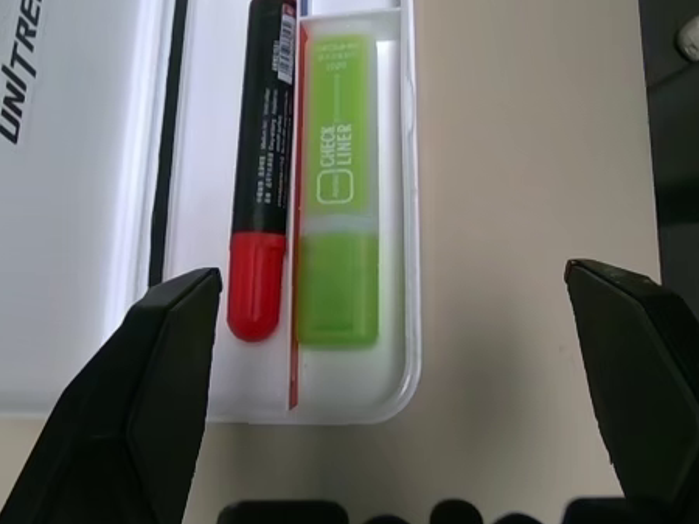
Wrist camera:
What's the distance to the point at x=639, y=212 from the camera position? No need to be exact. Approximately 8 inches
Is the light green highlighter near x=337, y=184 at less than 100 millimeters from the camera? No
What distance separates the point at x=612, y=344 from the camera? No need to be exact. Approximately 4 inches
